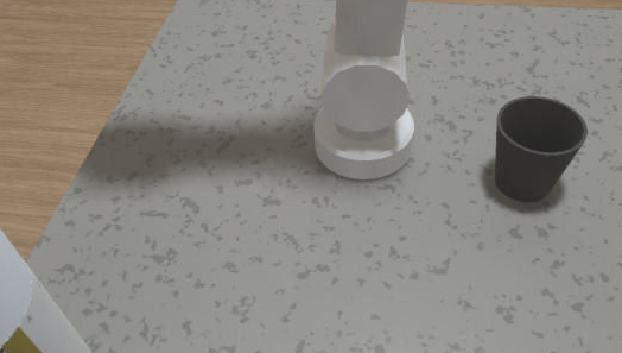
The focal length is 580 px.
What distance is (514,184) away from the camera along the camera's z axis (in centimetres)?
53.0

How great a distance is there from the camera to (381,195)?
0.56 metres

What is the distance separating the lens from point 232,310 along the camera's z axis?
0.48 metres

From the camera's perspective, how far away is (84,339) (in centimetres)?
47.4

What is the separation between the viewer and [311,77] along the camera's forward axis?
68.7cm

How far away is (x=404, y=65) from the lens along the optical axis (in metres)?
0.51

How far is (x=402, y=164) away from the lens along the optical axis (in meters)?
0.58

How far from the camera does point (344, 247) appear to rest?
52.1 centimetres

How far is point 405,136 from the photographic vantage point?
1.847 ft

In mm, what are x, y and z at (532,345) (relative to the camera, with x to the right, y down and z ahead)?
(172, 131, 451)
